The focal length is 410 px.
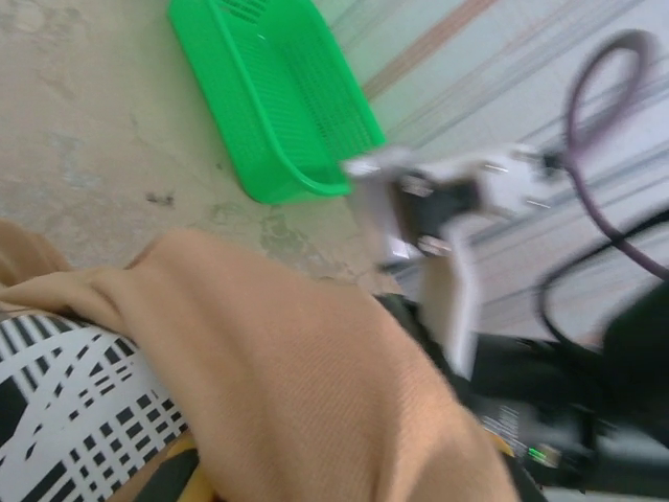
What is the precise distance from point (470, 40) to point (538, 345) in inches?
21.30

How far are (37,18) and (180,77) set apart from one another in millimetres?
147

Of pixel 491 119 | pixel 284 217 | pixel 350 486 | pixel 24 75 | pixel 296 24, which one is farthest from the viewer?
pixel 296 24

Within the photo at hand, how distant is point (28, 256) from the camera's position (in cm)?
26.2

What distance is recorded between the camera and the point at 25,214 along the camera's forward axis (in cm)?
30.6

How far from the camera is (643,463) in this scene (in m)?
0.141

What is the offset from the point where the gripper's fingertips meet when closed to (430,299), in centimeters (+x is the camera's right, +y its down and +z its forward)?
(3.6, -1.5, 5.6)

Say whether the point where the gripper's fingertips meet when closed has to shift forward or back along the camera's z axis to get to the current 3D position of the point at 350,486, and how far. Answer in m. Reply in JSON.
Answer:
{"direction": "back", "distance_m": 0.038}

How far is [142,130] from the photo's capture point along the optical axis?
421mm

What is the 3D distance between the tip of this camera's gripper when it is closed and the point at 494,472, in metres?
0.044

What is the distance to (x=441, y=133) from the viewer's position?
633mm

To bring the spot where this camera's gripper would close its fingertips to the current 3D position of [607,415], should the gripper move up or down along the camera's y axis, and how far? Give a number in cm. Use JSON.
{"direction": "down", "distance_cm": 2.4}

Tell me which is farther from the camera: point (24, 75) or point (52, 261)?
point (24, 75)

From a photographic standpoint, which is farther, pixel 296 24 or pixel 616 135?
pixel 296 24

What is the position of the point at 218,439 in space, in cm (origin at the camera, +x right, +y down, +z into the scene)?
(-1.8, 3.1, 6.6)

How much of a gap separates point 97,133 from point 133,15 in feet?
0.647

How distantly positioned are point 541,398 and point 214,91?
465mm

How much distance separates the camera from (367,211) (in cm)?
13.0

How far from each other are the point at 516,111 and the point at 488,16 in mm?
135

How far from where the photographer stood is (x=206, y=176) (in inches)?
18.14

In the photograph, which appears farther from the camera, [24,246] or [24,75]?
[24,75]

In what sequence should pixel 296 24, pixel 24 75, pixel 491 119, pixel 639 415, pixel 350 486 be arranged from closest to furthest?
1. pixel 350 486
2. pixel 639 415
3. pixel 24 75
4. pixel 491 119
5. pixel 296 24

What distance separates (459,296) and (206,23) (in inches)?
17.91

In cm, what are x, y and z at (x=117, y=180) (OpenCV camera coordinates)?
(-19.7, -6.3, 37.6)

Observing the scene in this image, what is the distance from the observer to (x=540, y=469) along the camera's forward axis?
143mm

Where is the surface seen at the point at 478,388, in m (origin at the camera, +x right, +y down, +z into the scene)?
(0.053, 0.050, 0.144)

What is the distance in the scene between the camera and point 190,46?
1.637 ft
